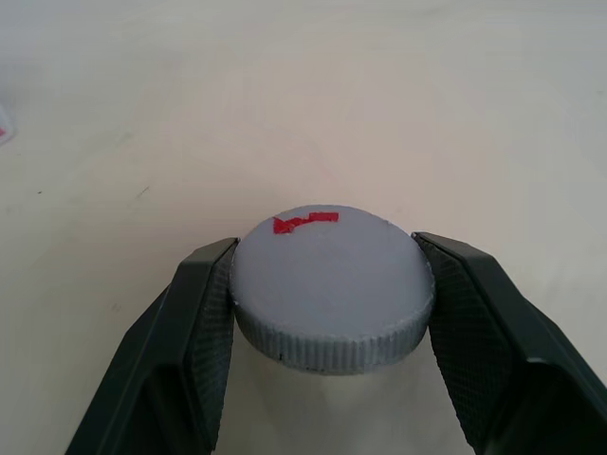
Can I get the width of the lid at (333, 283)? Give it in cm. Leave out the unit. 4.4
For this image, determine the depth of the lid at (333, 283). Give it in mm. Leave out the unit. 79
